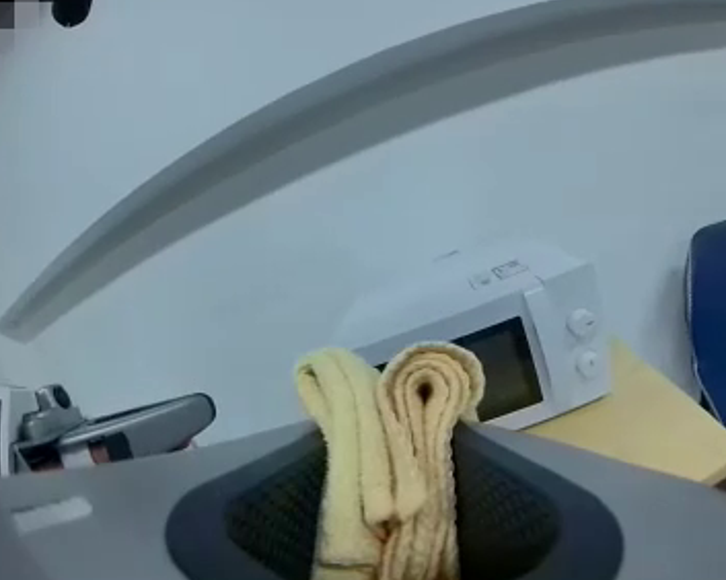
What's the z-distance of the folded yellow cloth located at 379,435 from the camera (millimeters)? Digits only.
87

